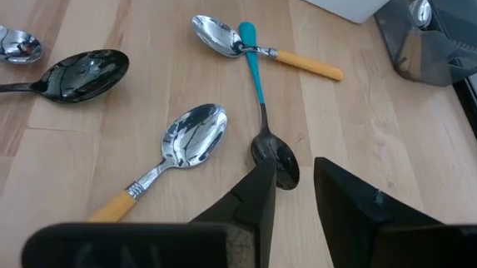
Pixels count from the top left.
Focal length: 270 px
Please give the horizontal and the vertical move that line up the jaws with the silver spoon @ column 21, row 48.
1) left 19.6 cm, then up 3.6 cm 2) right 19.6 cm, then down 3.6 cm 3) left 19.6 cm, then down 3.6 cm 4) right 19.6 cm, then up 3.6 cm
1) left 19.6 cm, then up 3.6 cm
Please give the horizontal and the vertical move that line up the jaws with the black-bowled spoon @ column 84, row 75.
1) right 14.8 cm, then up 1.7 cm 2) left 14.8 cm, then up 1.7 cm
2) left 14.8 cm, then up 1.7 cm
How much distance separates the camera from the black-bowled spoon @ column 84, row 75?
1) 13.8 cm 2) 29.3 cm 3) 9.5 cm 4) 20.1 cm
4) 20.1 cm
what's the forward distance to the silver spoon @ column 21, row 48 from the fingertips along the gripper's pointing direction
1) 5.2 cm 2) 23.7 cm 3) 11.1 cm 4) 50.7 cm
3) 11.1 cm
